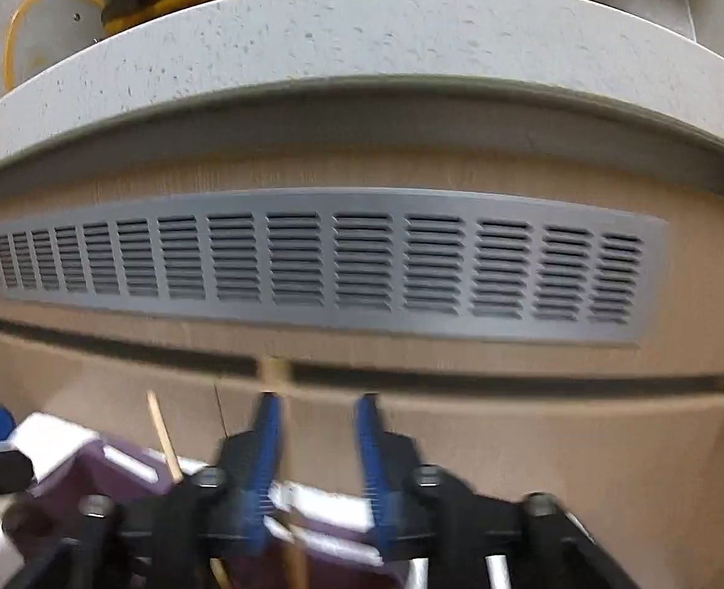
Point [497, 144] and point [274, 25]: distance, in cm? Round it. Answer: roughly 12 centimetres
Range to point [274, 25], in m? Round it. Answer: The camera is 0.14 metres from point [274, 25].
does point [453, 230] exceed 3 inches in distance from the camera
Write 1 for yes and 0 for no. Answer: 1
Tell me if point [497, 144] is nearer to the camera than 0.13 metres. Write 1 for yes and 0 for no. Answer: 0
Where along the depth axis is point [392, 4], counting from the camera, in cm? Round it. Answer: Looks like 13 centimetres.
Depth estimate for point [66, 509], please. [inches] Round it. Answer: 5 inches from the camera.
